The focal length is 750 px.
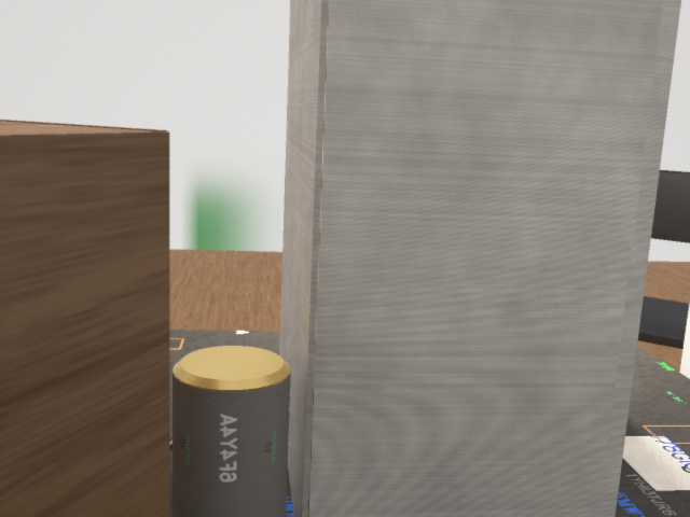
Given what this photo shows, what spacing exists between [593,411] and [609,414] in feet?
0.034

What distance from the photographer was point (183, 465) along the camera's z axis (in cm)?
41.0

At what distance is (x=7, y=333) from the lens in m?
0.252

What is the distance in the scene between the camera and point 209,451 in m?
0.400

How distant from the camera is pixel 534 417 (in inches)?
17.24

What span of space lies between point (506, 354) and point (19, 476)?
26.4 cm

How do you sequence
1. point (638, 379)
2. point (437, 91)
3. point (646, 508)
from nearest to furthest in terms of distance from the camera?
1. point (437, 91)
2. point (646, 508)
3. point (638, 379)

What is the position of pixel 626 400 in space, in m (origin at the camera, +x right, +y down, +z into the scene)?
(0.170, 0.085, 0.451)

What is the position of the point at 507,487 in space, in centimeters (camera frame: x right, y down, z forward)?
(9.6, 13.6, 44.5)

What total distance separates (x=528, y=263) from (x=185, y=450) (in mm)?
215

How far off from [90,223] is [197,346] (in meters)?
0.559

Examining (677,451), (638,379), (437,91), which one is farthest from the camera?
(638,379)

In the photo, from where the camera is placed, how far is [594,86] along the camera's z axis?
40.3cm

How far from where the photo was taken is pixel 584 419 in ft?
1.452

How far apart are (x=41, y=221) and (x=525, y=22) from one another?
0.263 metres

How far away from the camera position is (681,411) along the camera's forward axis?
70.4 cm

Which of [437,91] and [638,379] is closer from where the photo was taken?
[437,91]

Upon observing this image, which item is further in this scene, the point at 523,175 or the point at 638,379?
the point at 638,379

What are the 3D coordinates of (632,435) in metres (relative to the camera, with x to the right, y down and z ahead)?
(0.248, 0.153, 0.646)

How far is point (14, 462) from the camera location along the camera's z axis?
10.31 inches

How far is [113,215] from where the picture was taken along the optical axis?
0.295m

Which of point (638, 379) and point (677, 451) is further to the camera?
point (638, 379)

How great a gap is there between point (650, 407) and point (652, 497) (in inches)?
7.28
